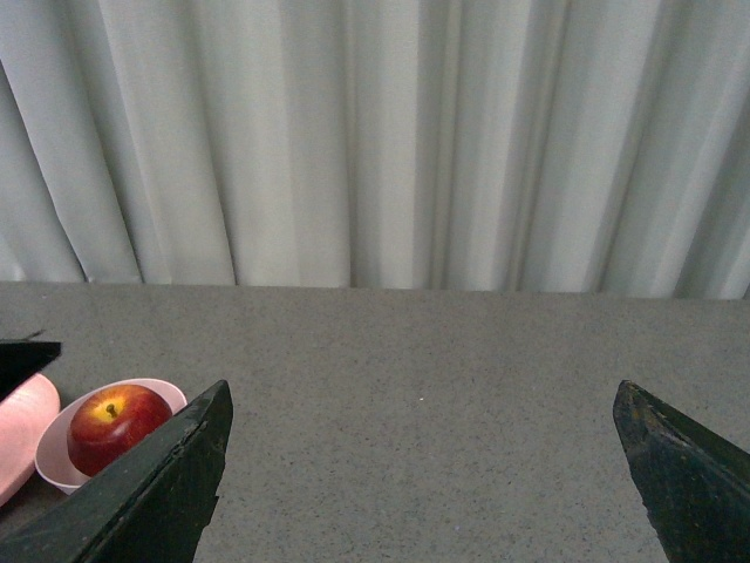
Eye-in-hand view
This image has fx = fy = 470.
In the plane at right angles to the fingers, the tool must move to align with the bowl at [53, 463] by 0.28 m left and 0.26 m down.
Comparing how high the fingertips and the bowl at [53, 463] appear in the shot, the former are higher.
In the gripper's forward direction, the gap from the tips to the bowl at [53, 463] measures 0.19 m.
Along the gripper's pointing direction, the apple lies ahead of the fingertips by 0.19 m.
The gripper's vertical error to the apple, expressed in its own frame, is 0.20 m down.
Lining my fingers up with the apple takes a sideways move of 0.21 m left.
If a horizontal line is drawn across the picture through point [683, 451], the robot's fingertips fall above it.
